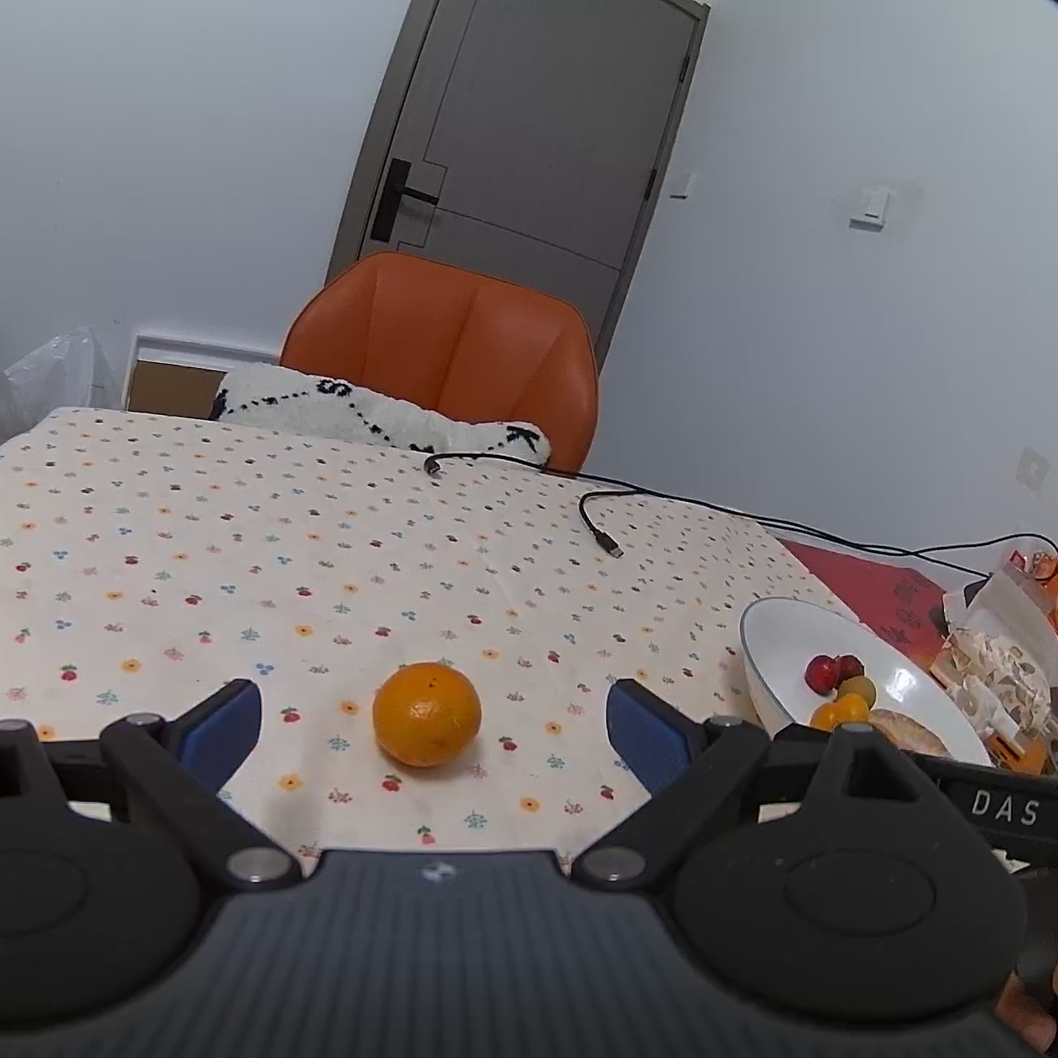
<question>For a narrow frame that holds only half the photo, left or right, which half should go in so the part of the cloth at (260, 395) is included? Format: JSON</question>
<answer>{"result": "left"}</answer>
<question>If the robot was trying to centre the cloth at (260, 395), did its aim overshoot to the right? Format: JSON</question>
<answer>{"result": "yes"}</answer>
